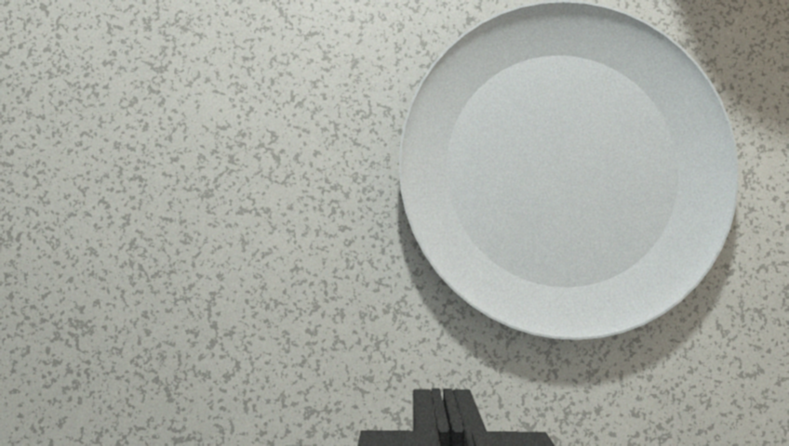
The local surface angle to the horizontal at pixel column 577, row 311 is 22 deg.
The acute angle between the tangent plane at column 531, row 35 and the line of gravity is 69 deg.
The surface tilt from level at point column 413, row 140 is 28 deg.
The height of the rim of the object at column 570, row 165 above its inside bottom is 0.013 m.
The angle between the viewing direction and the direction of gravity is 6 deg.
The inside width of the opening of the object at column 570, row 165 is 0.193 m.
